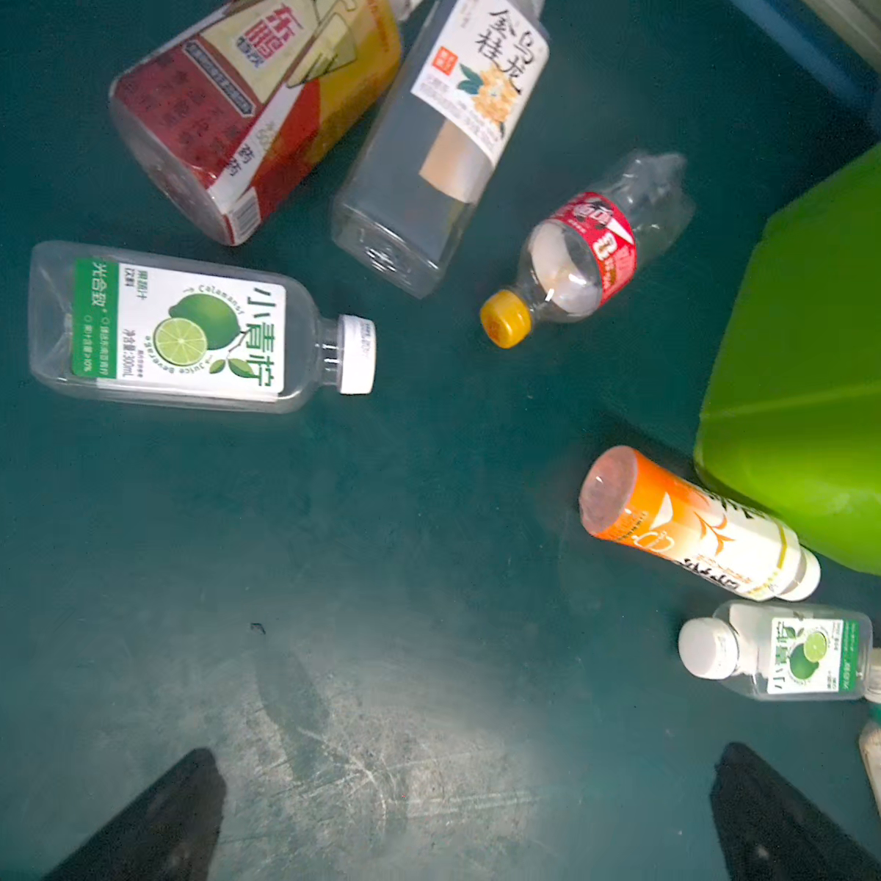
If each object's y is its pixel distance from the top edge of the image, which is nearer zero, the red-and-yellow bottle @ (252, 114) or the orange-label bottle @ (694, 534)?
[1] the red-and-yellow bottle
[2] the orange-label bottle
=> 1
Would pushing the red-and-yellow bottle @ (252, 114) toward the crushed bottle @ (583, 263) send it rightward in this image?
[1] yes
[2] no
=> 1
Moving a pointer leftward across the image, is the orange-label bottle @ (694, 534) reached after the red-and-yellow bottle @ (252, 114)?
[1] no
[2] yes
=> 1
Shifting my gaze from the lime bottle @ (197, 327) to the crushed bottle @ (583, 263) in this shot, do my eyes move left or right?
[1] left
[2] right
=> 2
When the lime bottle @ (197, 327) is dragged toward the photo's centre, which side of it leads, left or right?
[1] right
[2] left
=> 1
Does moving the orange-label bottle @ (694, 534) to the image centre require increasing its x-coordinate?
[1] no
[2] yes
=> 1
